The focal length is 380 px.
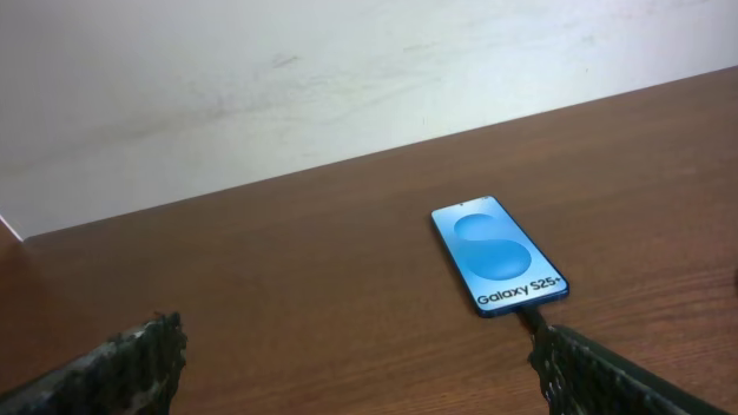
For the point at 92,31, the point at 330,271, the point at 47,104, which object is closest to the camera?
the point at 330,271

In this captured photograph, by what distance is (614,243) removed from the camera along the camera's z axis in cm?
34.1

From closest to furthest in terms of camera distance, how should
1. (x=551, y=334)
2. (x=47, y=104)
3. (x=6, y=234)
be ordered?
(x=551, y=334)
(x=47, y=104)
(x=6, y=234)

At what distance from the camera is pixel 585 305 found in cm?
29.2

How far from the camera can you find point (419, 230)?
42.3cm

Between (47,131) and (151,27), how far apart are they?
236mm

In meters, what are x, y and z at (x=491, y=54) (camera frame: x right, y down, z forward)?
(0.183, -0.229, 0.572)

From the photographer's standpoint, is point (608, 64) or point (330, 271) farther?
point (608, 64)

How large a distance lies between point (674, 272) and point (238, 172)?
22.49 inches

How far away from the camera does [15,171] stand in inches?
23.45

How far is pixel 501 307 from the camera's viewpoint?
0.300 m

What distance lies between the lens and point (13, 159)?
1.924ft

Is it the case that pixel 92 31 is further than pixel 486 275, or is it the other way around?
pixel 92 31

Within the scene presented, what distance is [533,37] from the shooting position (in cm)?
56.5

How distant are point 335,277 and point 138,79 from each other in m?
0.426

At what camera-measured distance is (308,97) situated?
0.579 meters

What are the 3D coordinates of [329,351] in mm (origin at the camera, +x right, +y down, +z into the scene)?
(-32, 116, 308)

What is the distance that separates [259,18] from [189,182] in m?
0.284

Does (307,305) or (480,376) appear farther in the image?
(307,305)

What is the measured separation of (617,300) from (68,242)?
2.410ft

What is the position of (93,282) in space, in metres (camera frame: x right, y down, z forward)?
(-0.349, 0.095, 0.479)

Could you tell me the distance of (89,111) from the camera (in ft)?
1.843

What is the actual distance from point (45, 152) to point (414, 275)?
23.97 inches
